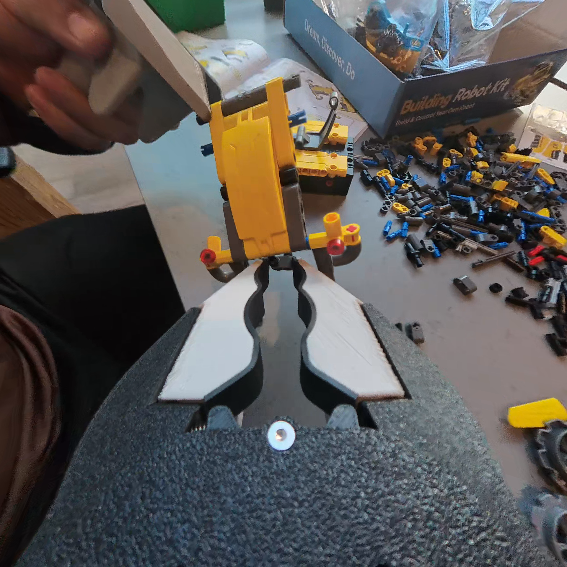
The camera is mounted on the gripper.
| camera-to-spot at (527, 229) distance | 8.5 inches. |
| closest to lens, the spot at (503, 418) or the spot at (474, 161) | The spot at (503, 418). |
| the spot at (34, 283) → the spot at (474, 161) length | 20.8 inches. |
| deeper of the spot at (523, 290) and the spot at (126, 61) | The spot at (523, 290). |
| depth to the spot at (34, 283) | 11.4 inches. |
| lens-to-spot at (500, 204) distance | 9.1 inches. |
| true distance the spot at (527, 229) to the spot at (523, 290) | 2.8 inches. |
